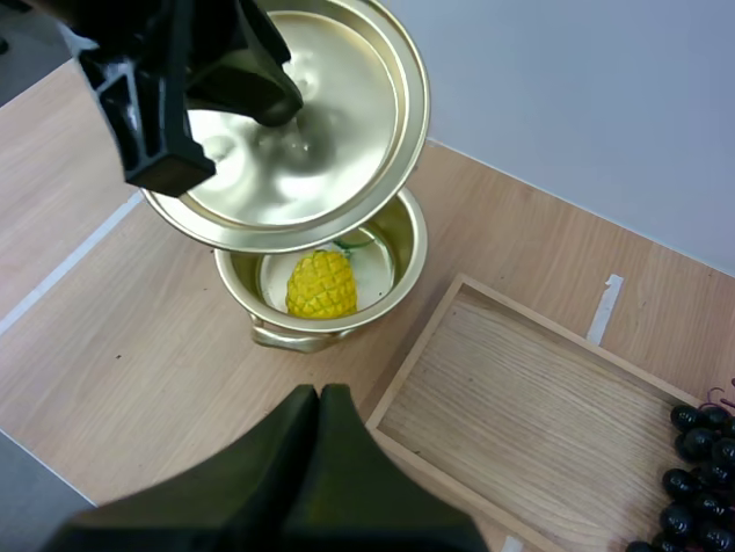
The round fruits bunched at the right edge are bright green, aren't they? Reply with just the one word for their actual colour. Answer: Black
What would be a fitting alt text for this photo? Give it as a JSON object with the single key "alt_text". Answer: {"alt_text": "A gripper holds a shiny lid above a metal pot with a yellow toy pineapple inside, next to a wooden tray and a bunch of dark grapes."}
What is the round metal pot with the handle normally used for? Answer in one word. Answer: Cooking
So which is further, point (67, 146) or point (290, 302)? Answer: point (67, 146)
